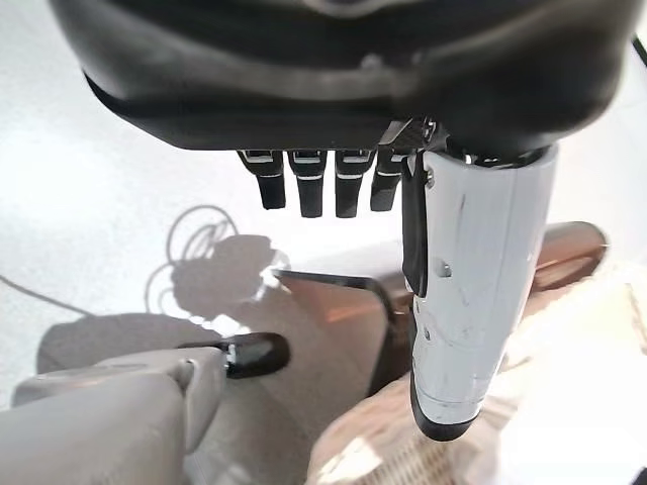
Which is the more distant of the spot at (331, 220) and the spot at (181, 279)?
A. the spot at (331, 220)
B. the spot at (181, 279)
A.
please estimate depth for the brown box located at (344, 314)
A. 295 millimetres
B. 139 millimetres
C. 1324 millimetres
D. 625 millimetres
D.
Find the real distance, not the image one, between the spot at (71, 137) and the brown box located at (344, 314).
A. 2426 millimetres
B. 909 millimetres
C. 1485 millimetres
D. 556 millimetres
D.
